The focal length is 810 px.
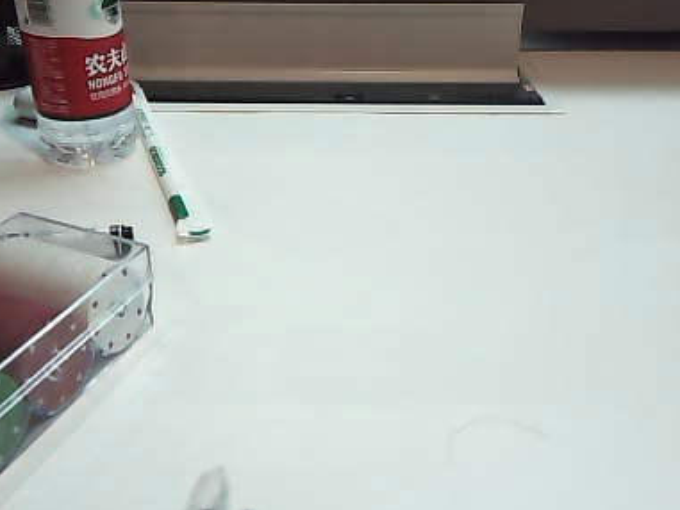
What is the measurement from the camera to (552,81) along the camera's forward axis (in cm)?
68.3

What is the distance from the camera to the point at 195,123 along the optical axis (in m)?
0.586

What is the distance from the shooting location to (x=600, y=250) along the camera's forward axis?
449mm

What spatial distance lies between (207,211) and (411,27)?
314 millimetres

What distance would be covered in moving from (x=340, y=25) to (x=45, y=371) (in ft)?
1.530

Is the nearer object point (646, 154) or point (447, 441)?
point (447, 441)

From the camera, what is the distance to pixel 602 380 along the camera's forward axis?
0.355m

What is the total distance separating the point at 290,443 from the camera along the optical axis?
31.6 centimetres

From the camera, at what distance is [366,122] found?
596mm

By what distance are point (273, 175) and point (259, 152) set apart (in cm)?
3.7

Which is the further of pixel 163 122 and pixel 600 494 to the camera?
pixel 163 122

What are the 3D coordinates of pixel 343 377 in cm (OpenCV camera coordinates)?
(0.1, 5.3, 35.1)

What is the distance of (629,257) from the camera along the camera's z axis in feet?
1.453

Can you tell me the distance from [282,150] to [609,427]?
0.299 m

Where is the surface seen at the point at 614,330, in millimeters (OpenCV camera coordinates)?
(127, 35, 386)

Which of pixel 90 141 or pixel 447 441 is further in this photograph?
pixel 90 141

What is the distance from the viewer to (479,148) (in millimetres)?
559

